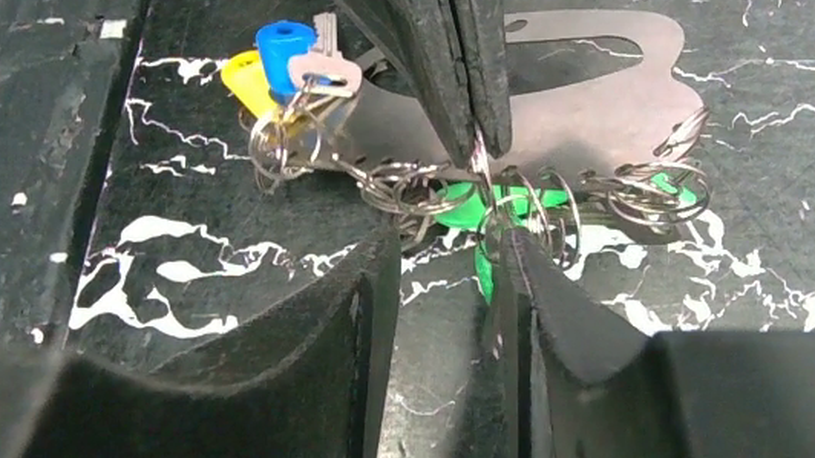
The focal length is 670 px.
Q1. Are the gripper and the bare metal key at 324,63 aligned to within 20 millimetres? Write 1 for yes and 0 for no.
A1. 0

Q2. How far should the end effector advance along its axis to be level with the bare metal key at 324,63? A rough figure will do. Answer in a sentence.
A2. Along where the gripper points, the separation between its tips and the bare metal key at 324,63 is 3 inches.

